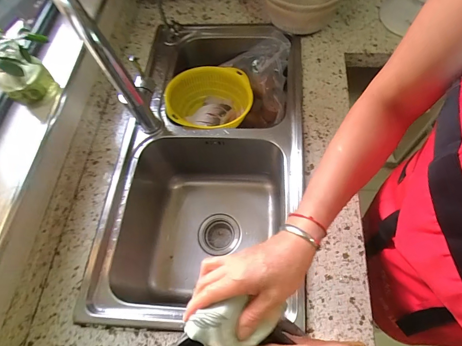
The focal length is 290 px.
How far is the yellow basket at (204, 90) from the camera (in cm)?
75.2
